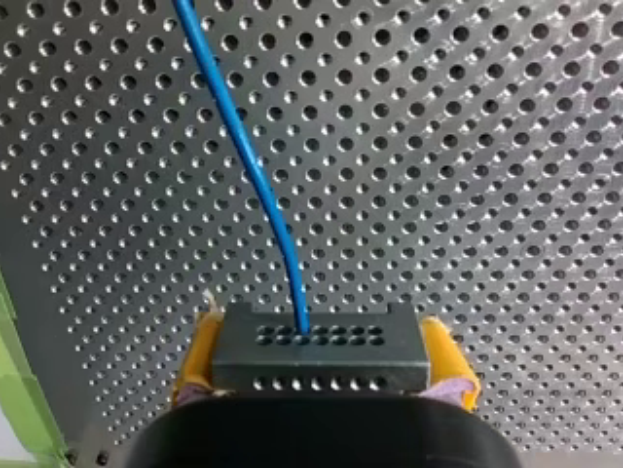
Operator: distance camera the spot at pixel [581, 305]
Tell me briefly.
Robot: The distance between the lens and the spot at pixel [581, 305] is 16.1 in.
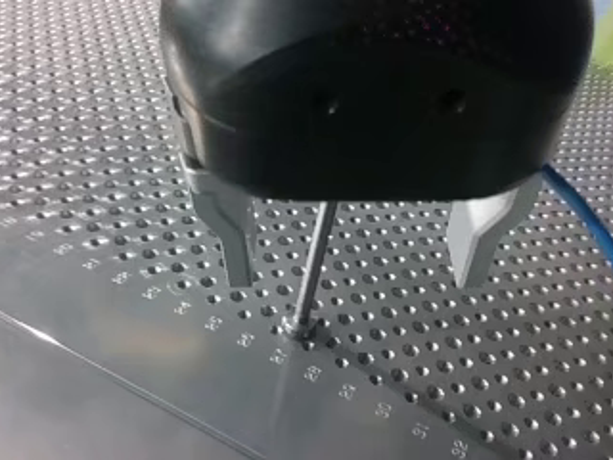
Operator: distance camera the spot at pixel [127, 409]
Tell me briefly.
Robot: The distance between the lens and the spot at pixel [127, 409] is 10.4 in.
